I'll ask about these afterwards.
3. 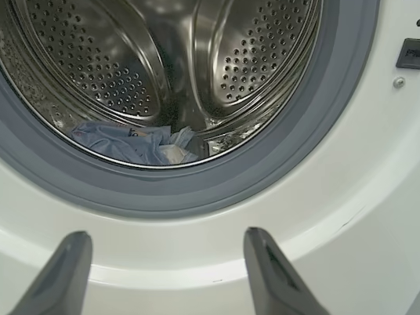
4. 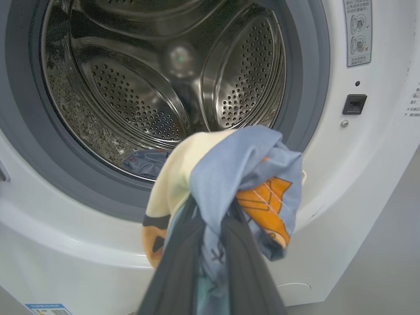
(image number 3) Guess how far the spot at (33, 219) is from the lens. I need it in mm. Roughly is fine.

~347 mm

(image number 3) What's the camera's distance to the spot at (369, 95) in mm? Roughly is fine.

~308 mm

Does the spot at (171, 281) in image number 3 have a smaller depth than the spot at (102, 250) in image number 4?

No

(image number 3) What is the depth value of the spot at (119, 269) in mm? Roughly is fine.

~381 mm

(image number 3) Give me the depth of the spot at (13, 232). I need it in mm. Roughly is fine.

~350 mm

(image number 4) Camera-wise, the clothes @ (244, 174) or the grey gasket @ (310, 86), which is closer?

The clothes

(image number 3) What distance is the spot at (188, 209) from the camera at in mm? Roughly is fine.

~350 mm

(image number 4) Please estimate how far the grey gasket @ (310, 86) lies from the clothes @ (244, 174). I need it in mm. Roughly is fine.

~163 mm

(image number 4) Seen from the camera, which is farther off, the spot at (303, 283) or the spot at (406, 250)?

The spot at (406, 250)

